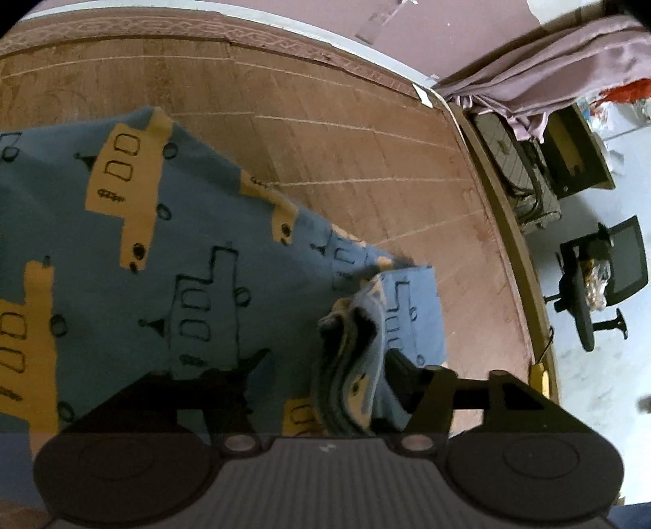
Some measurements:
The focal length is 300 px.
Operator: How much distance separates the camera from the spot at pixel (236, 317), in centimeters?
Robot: Estimated at 16.3 centimeters.
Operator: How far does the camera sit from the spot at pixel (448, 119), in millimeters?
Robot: I'd say 531 millimeters.
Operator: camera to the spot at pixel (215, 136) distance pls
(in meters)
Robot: That's 0.188 meters.
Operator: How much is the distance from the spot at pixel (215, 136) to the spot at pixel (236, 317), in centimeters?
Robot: They're about 12.9 centimeters apart.
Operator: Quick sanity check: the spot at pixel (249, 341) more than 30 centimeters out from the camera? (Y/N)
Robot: N
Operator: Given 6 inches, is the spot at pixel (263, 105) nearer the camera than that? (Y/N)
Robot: N
